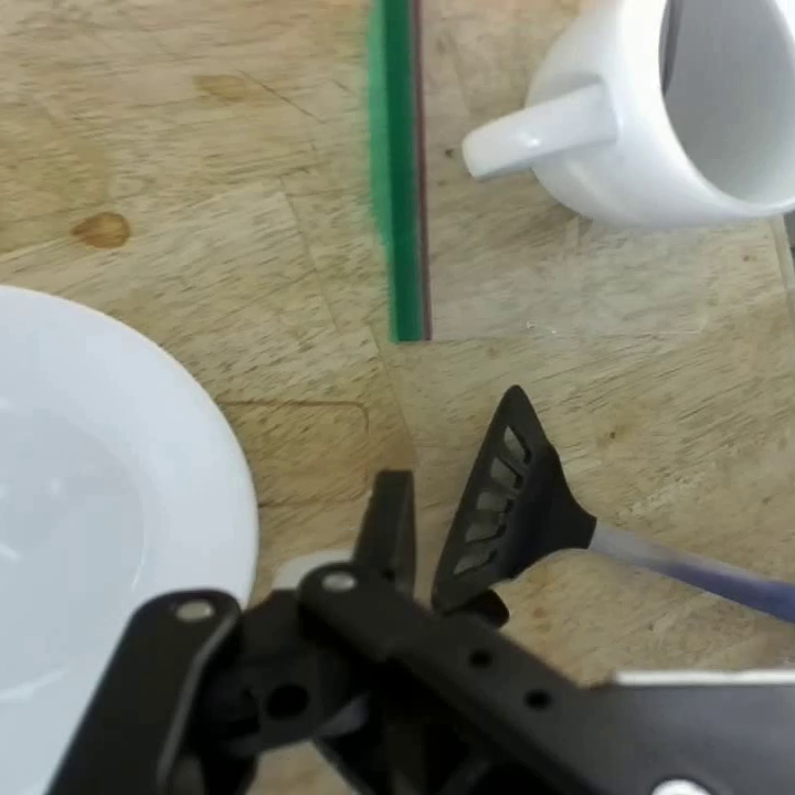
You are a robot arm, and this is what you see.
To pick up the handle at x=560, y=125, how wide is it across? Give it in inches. ~0.7 in
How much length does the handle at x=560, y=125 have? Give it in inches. ~2.1 in
